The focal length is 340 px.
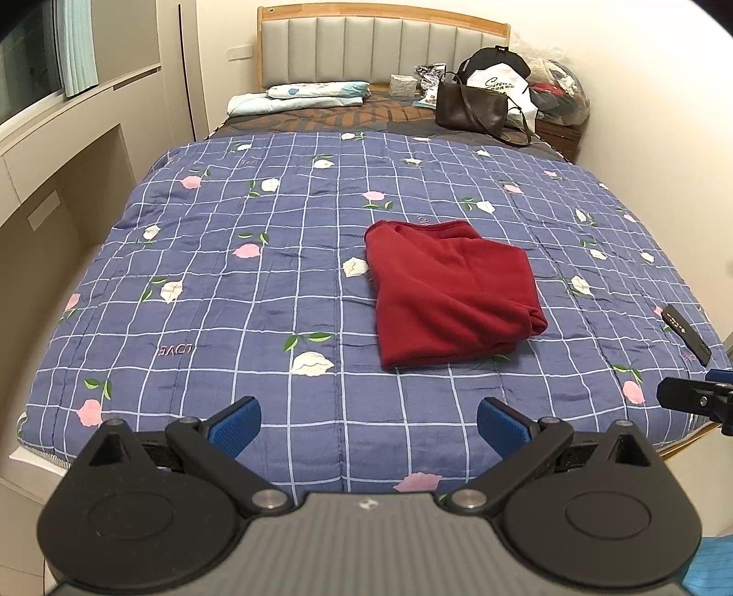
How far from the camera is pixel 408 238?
0.537 meters

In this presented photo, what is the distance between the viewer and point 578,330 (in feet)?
1.591

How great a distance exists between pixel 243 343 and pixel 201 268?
0.659 feet

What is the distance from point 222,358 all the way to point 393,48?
189.6 centimetres

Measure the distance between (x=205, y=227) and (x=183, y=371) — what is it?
34.9 cm

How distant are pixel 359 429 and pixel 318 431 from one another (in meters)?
0.047

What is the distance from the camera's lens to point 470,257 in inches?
20.16

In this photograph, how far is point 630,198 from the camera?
1424mm

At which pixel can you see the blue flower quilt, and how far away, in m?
(229, 284), 0.512 m

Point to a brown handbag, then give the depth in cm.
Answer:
[472, 108], 111.6 cm

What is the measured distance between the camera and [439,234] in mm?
556

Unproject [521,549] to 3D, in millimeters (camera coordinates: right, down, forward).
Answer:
(26, 39, 44)

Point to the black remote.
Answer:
[687,333]

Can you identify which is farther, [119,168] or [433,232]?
[119,168]

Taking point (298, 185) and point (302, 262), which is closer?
point (302, 262)

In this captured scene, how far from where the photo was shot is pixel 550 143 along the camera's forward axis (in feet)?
5.688

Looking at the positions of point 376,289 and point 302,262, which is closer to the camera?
point 376,289

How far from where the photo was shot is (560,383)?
412mm

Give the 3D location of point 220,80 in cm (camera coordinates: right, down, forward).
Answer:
(-100.6, -159.8, 168.5)

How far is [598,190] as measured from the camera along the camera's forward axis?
2.861 ft
